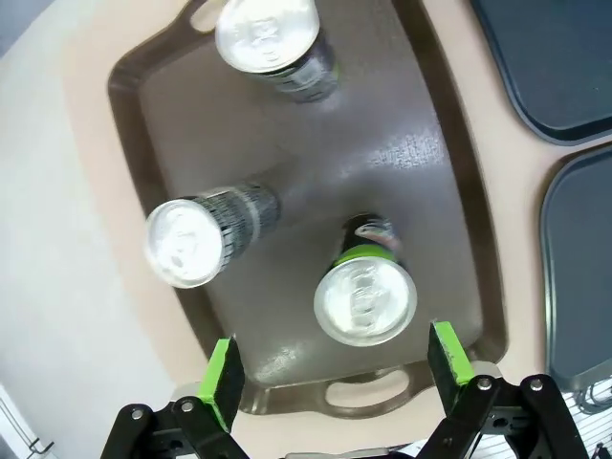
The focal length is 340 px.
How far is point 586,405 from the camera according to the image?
0.461m

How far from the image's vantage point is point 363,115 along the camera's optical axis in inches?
10.31

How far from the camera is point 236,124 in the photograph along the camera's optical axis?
0.280 m

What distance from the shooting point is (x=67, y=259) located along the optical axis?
0.360 meters

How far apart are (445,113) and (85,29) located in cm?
38.5

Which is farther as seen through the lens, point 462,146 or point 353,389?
point 353,389

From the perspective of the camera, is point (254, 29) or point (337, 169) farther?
point (337, 169)

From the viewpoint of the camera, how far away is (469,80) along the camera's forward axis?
24.2cm

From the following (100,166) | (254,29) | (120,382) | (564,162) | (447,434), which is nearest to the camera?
(447,434)

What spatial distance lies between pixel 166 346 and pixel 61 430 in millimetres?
476

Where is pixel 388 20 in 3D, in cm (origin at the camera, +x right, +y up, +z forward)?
(6.2, 18.4, 23.5)

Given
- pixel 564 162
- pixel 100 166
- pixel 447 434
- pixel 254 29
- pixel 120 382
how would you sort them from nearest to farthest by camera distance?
pixel 447 434
pixel 254 29
pixel 564 162
pixel 100 166
pixel 120 382

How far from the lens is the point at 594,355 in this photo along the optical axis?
29.0 cm

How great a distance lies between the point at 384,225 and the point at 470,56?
162 mm

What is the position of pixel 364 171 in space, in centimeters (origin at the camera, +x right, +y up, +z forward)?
(4.2, 6.2, 27.5)

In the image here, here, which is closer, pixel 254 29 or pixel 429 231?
pixel 254 29

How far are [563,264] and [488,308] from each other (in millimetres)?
89

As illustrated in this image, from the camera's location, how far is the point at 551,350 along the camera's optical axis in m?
0.294

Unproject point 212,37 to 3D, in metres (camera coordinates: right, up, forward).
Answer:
(-0.089, 0.186, 0.259)

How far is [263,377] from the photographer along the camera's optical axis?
13.96 inches

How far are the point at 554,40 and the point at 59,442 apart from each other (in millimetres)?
1064

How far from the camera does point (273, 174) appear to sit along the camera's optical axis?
28.8cm

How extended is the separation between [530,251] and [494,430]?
242mm
